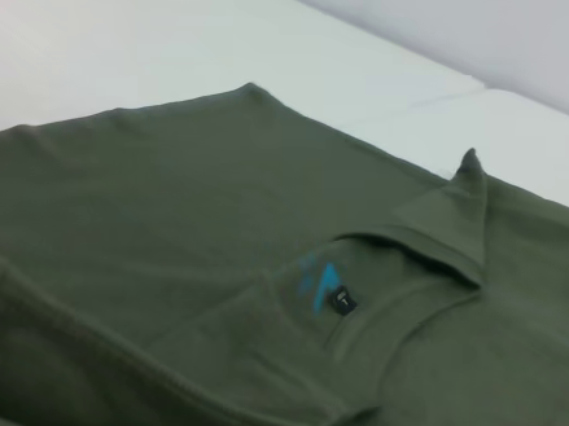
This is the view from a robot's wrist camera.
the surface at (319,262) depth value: 45.1 cm
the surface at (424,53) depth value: 99.0 cm
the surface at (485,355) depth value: 42.1 cm
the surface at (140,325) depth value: 36.8 cm
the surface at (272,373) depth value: 35.6 cm
